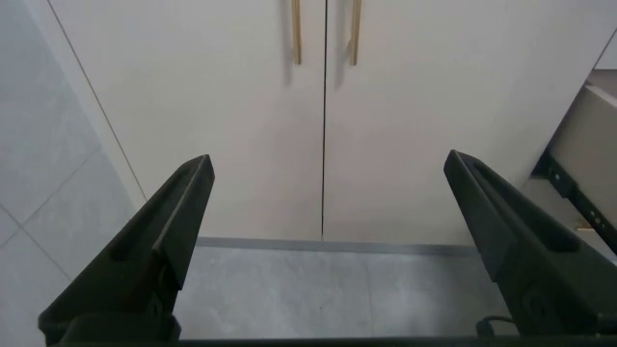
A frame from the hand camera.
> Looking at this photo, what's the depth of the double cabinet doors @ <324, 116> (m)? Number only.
0.539
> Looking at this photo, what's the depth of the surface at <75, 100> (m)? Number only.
0.533
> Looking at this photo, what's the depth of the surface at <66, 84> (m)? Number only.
0.513
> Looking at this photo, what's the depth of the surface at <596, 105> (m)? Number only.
0.459
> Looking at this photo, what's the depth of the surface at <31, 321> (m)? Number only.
0.473
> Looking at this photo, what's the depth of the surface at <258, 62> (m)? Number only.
0.481
